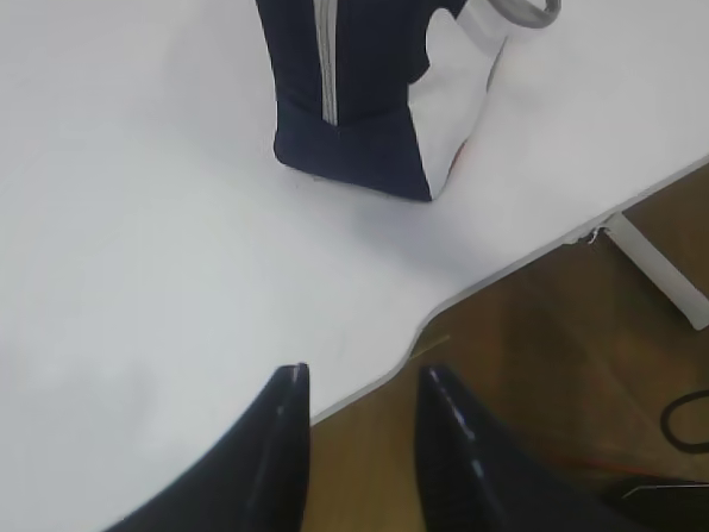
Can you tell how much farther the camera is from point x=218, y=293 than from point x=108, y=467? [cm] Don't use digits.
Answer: six centimetres
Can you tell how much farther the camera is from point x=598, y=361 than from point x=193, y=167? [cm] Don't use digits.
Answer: seventy-one centimetres
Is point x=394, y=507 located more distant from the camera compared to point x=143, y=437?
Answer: yes
